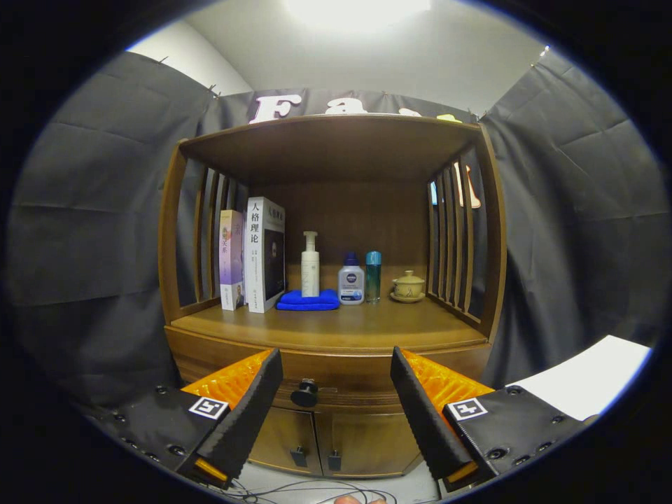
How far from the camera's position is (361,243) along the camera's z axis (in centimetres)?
63.7

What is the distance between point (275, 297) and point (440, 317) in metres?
0.365

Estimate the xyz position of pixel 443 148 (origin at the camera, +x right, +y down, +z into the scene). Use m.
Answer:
(0.211, -0.241, 0.378)

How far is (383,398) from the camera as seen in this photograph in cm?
26.8

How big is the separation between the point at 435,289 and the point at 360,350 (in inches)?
14.16

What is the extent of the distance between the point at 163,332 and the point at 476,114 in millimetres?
2451

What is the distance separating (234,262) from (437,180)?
0.531 meters

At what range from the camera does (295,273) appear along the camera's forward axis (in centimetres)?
64.1

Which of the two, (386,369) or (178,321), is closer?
(386,369)

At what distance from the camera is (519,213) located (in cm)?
86.5

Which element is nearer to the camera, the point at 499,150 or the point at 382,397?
the point at 382,397

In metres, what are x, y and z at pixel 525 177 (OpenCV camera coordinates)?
(1.014, -0.481, 0.855)

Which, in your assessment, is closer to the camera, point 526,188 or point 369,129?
point 369,129

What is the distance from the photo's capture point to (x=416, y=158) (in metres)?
0.448

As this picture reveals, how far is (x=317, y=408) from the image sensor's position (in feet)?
0.897

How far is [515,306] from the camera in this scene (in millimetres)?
769

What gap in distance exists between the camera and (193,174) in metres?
0.874

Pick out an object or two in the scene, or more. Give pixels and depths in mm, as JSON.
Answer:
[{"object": "lidded ceramic cup", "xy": [408, 286], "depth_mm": 526}, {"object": "small blue-capped bottle", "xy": [350, 281], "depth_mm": 525}, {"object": "folded blue cloth", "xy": [308, 300], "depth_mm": 481}, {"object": "drawer", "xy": [324, 378], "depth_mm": 278}, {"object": "white pump bottle", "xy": [310, 264], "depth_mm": 540}]
